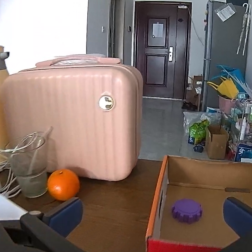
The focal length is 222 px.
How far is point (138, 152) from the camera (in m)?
0.479
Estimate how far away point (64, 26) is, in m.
2.263
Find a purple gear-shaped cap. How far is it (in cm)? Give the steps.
Position in the image: (187, 210)
Edge pixels: (171, 207), (202, 214)
Apparent span = sqrt((202 - 171)^2 + (214 - 207)^2) = 32 px
Physical span: about 5.4 cm
Distance = focal length * physical span / apparent span = 222 * 5.4 / 32 = 37.5 cm
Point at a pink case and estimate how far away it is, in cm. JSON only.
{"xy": [72, 119], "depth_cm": 39.6}
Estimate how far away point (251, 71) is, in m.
2.372
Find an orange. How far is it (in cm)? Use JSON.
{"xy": [63, 184], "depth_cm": 37.6}
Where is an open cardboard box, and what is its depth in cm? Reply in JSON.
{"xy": [232, 176], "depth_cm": 43.6}
